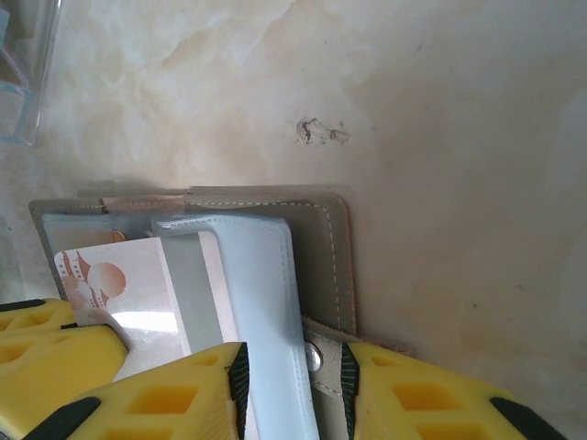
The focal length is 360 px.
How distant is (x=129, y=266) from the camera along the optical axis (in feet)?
0.409

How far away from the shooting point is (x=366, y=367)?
75 mm

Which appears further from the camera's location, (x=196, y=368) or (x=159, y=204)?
(x=159, y=204)

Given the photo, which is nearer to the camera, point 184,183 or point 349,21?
point 349,21

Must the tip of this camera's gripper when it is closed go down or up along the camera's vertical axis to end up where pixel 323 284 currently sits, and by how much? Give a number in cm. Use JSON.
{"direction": "up", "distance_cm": 1.9}

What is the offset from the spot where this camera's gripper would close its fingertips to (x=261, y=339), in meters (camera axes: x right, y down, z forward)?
(-0.011, 0.001, 0.019)

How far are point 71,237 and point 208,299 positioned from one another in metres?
0.081

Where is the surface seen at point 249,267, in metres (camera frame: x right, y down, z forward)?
(-0.013, 0.013, 0.108)

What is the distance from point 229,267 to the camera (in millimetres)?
113

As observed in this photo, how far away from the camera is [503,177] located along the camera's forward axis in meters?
0.071

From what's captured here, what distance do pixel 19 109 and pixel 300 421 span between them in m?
0.185

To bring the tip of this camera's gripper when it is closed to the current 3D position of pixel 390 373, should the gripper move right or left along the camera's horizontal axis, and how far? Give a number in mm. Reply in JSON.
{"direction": "right", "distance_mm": 19}

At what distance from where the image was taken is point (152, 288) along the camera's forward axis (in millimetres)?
124

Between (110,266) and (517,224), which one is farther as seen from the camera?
(110,266)

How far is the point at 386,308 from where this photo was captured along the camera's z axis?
9.4 cm

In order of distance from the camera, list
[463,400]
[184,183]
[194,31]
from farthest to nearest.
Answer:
[184,183] → [194,31] → [463,400]

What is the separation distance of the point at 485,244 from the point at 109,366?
0.414 feet

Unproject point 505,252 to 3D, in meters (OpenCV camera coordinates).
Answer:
(0.044, 0.006, 0.075)

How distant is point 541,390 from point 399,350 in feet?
0.104

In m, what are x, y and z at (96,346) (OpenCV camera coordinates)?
(-0.068, 0.043, 0.123)

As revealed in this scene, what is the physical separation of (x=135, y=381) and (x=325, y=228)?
0.179 ft

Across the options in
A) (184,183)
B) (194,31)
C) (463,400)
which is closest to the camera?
(463,400)

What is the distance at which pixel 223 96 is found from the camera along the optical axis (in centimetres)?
10.3

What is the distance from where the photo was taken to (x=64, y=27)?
13.4 cm

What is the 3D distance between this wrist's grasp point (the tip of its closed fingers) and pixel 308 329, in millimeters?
13

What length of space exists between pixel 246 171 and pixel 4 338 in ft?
0.324

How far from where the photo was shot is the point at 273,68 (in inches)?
3.60
